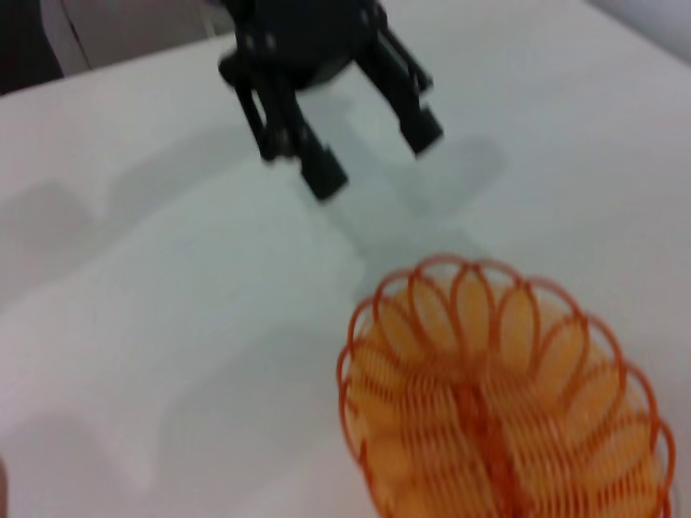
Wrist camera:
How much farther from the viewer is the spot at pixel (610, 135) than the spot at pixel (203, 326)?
4.5 in
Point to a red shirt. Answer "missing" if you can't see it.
missing
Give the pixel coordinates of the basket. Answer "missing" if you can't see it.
(503, 399)
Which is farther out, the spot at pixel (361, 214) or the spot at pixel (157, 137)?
the spot at pixel (157, 137)
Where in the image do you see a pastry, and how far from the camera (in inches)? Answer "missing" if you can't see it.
missing
